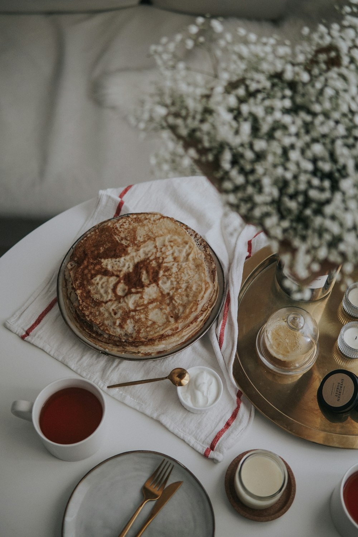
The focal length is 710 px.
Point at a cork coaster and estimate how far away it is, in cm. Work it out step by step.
Pixel: (259, 512)
Opposite edges: (225, 483), (290, 506)
Span in pixels = √((290 - 225)² + (506 - 483)²) = 69 px
Actual span ≈ 8.5 cm
Depth = focal length × actual span / span in pixels = 710 × 8.5 / 69 = 87.5 cm
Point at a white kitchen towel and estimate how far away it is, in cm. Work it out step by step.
Pixel: (204, 351)
Opposite edges: (159, 181), (170, 430)
Span in pixels = √((170 - 159)² + (430 - 181)²) = 249 px
Actual span ≈ 35.1 cm
Depth = focal length × actual span / span in pixels = 710 × 35.1 / 249 = 100.1 cm
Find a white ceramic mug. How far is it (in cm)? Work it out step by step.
Pixel: (64, 448)
Opposite edges: (37, 397), (98, 449)
Span in pixels = √((98 - 37)² + (449 - 397)²) = 80 px
Actual span ≈ 10.0 cm
Depth = focal length × actual span / span in pixels = 710 × 10.0 / 80 = 88.8 cm
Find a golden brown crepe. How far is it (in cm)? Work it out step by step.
Pixel: (141, 283)
Opposite edges: (65, 279), (217, 286)
Span in pixels = √((217 - 65)² + (286 - 279)²) = 152 px
Actual span ≈ 20.8 cm
Depth = focal length × actual span / span in pixels = 710 × 20.8 / 152 = 97.2 cm
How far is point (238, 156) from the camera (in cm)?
81.2
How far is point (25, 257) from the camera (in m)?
1.098
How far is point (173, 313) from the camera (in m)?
0.962
